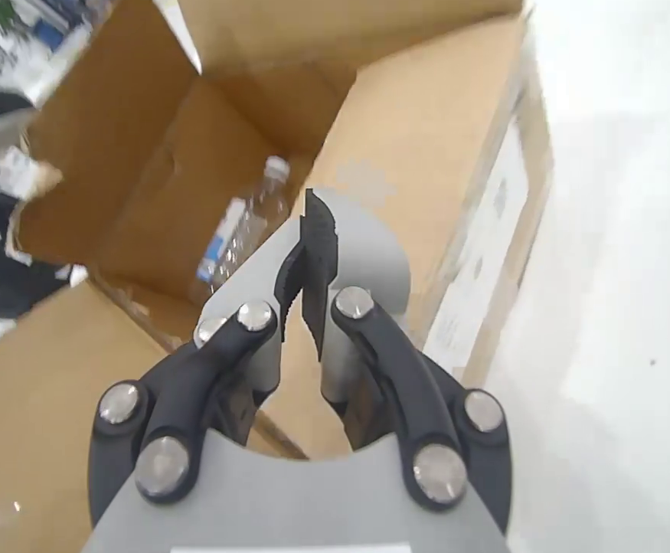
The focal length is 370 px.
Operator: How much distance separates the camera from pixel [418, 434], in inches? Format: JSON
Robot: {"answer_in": 2.6}
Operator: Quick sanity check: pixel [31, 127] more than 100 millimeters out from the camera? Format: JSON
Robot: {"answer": true}
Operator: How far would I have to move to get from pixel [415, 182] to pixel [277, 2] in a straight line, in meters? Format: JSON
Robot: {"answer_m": 0.193}
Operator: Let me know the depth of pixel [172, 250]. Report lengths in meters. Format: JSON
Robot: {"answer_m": 0.378}
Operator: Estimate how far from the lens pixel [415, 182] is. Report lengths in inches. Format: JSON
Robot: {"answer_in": 6.7}
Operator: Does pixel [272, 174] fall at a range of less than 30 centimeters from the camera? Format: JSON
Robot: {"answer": false}
